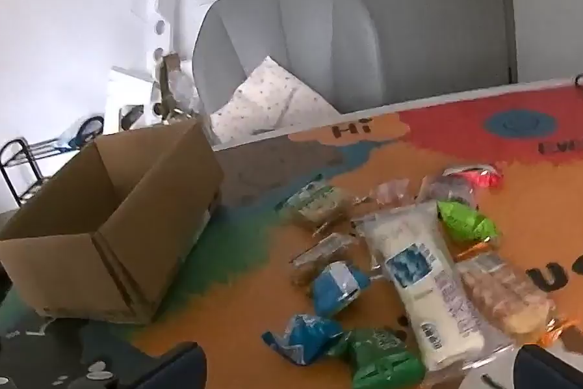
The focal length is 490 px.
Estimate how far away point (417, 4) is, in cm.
190.3
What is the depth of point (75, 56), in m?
1.847
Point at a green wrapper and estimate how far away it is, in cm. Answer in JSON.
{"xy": [383, 365], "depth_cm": 28.0}
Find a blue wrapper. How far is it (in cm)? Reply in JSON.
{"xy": [304, 339], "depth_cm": 31.2}
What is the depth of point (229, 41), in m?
1.144
